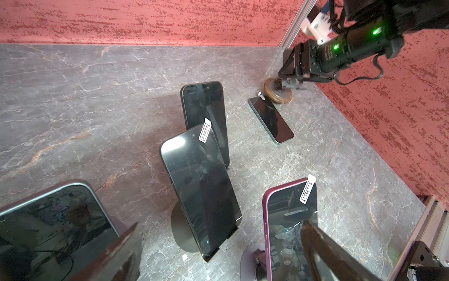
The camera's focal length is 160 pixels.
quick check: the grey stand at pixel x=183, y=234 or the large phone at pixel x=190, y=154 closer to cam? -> large phone
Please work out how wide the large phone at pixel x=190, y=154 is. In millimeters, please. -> 72
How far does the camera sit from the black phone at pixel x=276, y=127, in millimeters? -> 425
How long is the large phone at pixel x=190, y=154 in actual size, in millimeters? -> 143
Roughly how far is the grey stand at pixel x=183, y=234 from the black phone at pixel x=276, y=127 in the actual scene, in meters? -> 0.321
